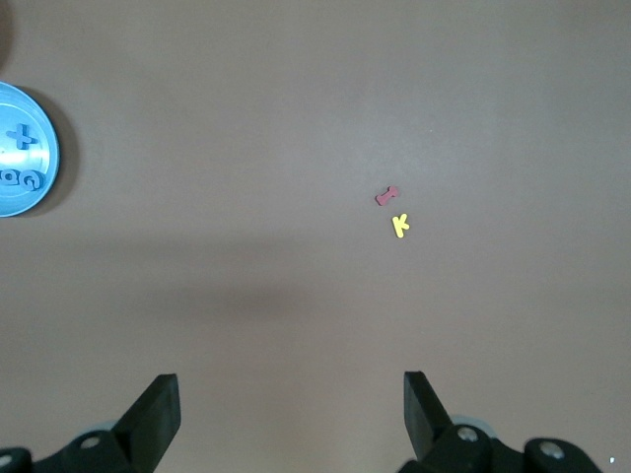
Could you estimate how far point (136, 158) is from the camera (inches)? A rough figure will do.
It's about 23 in away.
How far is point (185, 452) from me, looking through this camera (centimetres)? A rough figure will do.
Around 64 cm.
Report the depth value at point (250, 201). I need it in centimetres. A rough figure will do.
Depth: 58 cm.
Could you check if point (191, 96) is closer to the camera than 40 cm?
No
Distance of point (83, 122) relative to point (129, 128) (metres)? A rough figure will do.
Around 0.07 m.
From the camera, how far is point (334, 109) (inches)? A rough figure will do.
It's about 22 in away.
